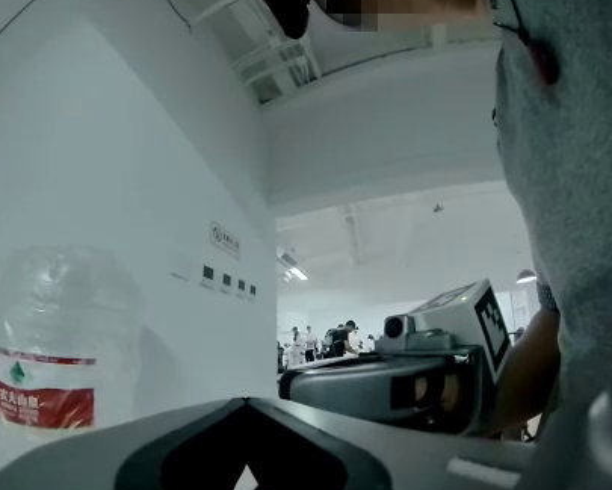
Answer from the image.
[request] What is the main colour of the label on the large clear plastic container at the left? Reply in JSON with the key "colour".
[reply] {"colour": "red"}
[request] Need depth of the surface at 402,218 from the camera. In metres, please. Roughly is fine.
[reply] 4.0
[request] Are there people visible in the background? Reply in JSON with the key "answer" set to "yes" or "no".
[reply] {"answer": "yes"}
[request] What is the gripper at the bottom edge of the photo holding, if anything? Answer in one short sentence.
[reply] The gripper does not appear to be holding anything.
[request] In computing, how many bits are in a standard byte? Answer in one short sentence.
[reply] A standard byte has eight bits.
